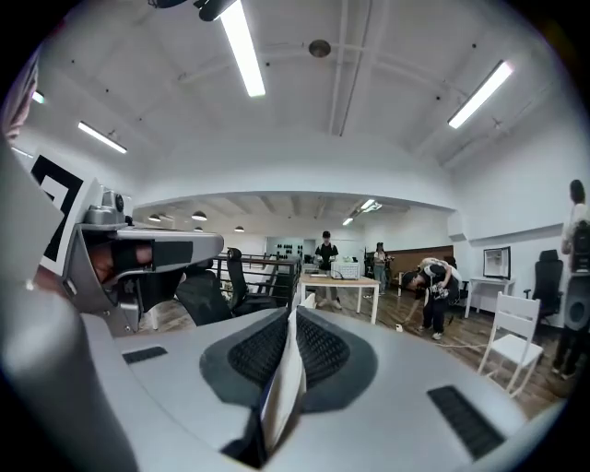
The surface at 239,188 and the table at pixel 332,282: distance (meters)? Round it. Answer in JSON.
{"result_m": 2.0}
